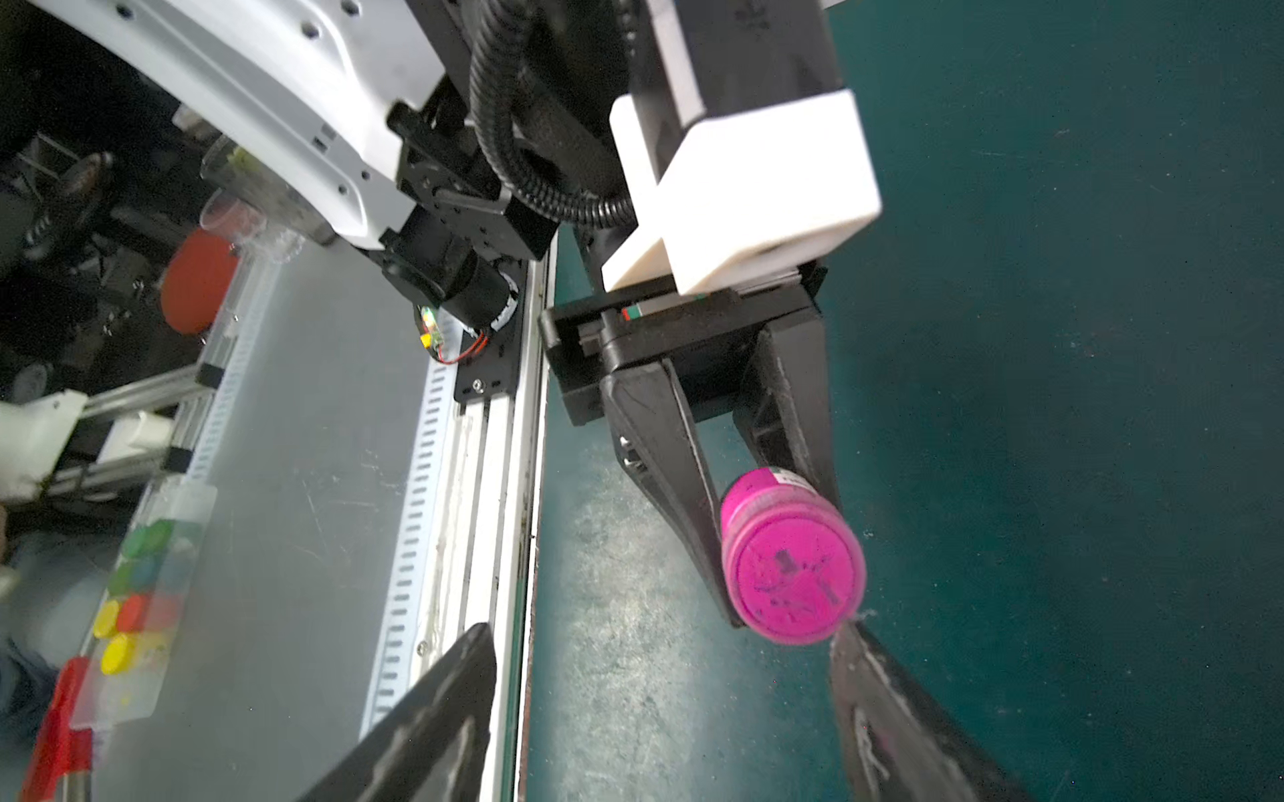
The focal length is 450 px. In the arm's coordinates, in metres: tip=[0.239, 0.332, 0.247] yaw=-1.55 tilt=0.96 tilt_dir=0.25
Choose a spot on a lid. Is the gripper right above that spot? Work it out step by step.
Lid: at (792, 576)
Going straight down, the gripper lands at: (765, 638)
Error right in the picture ≈ 0.028 m
Error up in the picture ≈ 0.014 m
Picture right, in the arm's axes = (cos(yaw), sin(yaw)) = (cos(-1.55), sin(-1.55)) = (0.021, -1.000)
Picture up, in the arm's axes = (-sin(yaw), cos(yaw)) = (1.000, 0.021)
Move = error right × picture right + error up × picture up = 0.028 × (0.021, -1.000) + 0.014 × (1.000, 0.021) = (0.015, -0.028) m
Goal = tip + move = (0.239, 0.332) + (0.015, -0.028) = (0.254, 0.304) m
Distance to move = √(0.015² + (-0.028)²) = 0.032 m
Lined up (within 0.02 m)? 0.032 ≥ 0.02, so no
